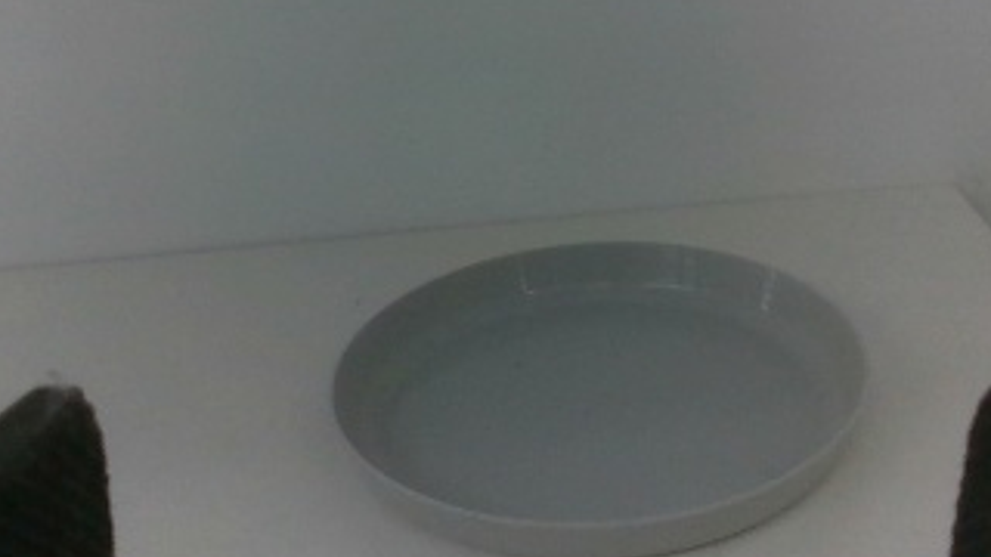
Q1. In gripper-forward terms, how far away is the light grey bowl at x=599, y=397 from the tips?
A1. 343 mm

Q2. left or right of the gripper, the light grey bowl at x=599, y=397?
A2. right

